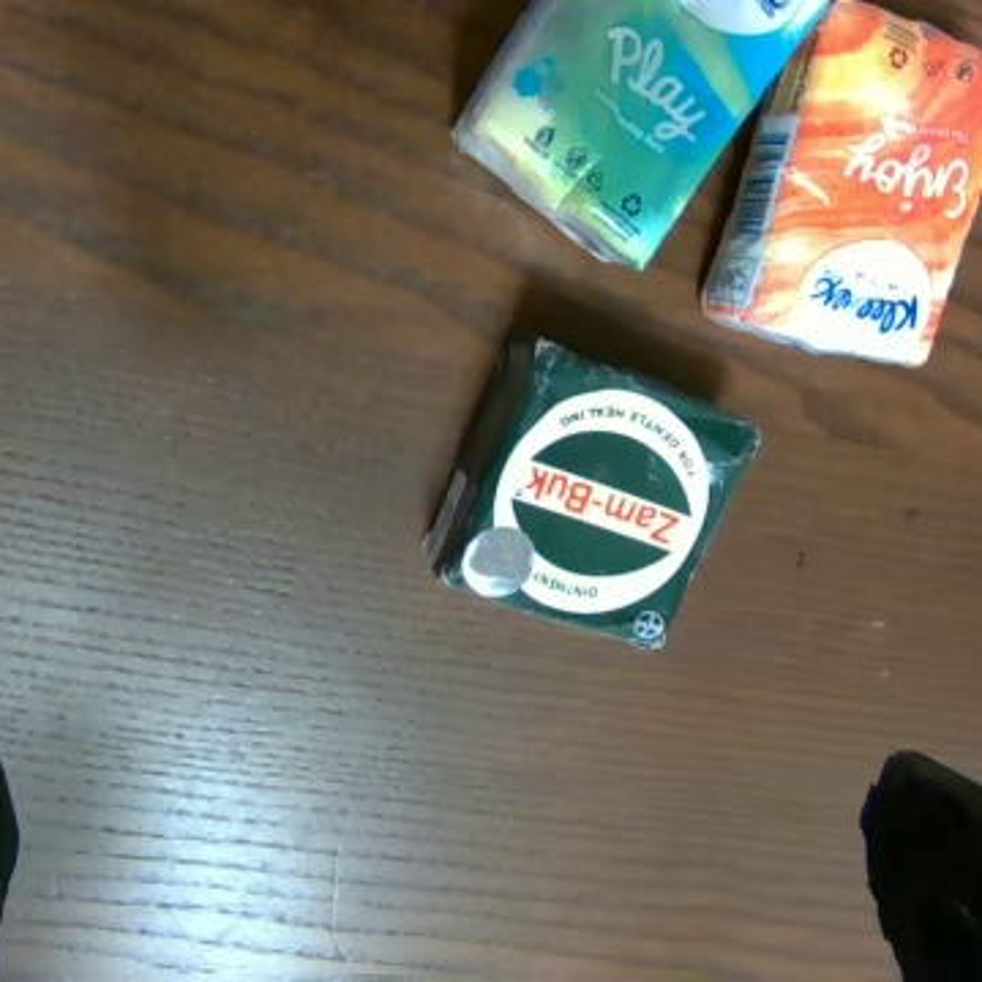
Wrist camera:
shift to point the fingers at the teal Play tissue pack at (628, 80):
right: 4.1 cm, then up: 6.9 cm
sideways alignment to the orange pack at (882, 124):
right: 10.3 cm
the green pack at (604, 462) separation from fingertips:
12.5 cm
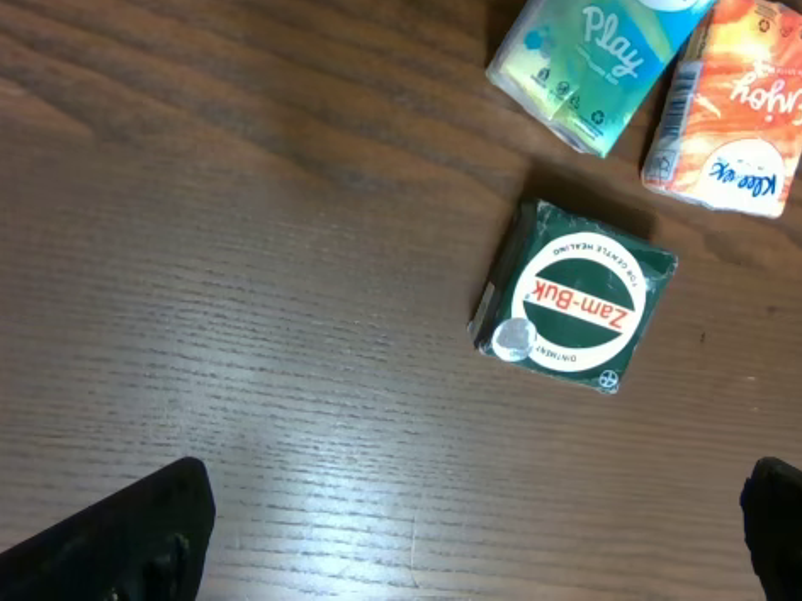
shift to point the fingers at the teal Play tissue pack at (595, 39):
right: 4.1 cm, then up: 6.9 cm
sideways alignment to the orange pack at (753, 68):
right: 10.3 cm
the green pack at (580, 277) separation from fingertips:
12.5 cm
